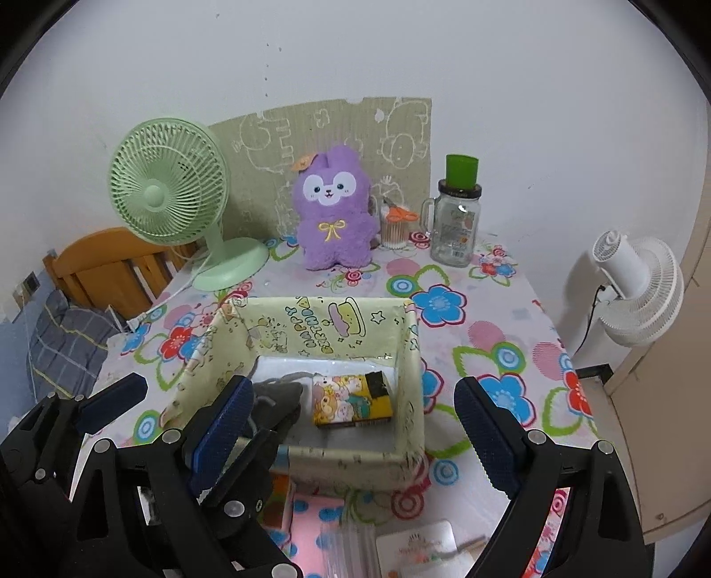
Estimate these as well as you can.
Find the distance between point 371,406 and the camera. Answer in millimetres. 243 millimetres
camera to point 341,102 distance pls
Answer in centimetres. 39.6 centimetres
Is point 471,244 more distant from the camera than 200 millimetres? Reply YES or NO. YES
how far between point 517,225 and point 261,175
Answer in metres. 0.570 metres
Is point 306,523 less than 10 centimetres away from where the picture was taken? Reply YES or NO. NO
